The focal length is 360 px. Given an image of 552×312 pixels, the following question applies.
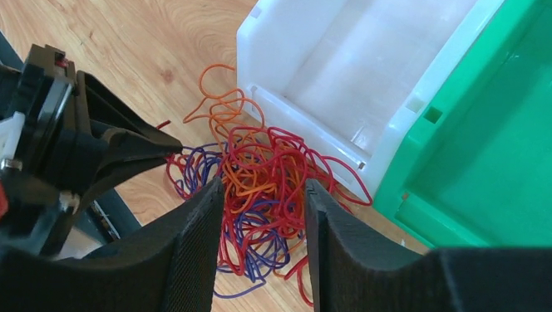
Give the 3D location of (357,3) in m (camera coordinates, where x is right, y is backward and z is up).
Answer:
(0.064, -0.275, 0.120)

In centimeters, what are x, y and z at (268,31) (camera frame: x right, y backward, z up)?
(-0.4, -22.6, 8.0)

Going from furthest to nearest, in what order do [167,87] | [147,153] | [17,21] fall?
[17,21] → [167,87] → [147,153]

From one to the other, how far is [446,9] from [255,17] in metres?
0.139

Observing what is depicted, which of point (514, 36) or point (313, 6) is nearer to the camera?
point (514, 36)

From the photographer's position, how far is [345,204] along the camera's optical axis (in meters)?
0.258

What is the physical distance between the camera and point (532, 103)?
0.219 meters

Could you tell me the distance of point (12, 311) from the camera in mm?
36

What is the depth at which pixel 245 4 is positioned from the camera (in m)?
0.319

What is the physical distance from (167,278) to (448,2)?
10.41 inches

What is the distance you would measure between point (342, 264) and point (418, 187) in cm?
18.8

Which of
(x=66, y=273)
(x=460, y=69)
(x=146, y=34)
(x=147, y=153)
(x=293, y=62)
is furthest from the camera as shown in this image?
(x=146, y=34)

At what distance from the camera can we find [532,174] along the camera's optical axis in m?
0.214

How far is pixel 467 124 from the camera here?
23.2cm

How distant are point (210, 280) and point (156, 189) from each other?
22.5 cm

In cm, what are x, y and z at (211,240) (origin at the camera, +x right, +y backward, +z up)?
(-2.1, -11.8, -2.7)

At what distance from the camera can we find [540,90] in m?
0.218

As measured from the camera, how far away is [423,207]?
195 millimetres

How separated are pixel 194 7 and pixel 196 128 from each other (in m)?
0.122

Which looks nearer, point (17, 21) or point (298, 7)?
point (298, 7)

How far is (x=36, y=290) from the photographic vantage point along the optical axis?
39 millimetres

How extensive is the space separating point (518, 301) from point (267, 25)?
0.214m

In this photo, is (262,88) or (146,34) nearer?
(262,88)
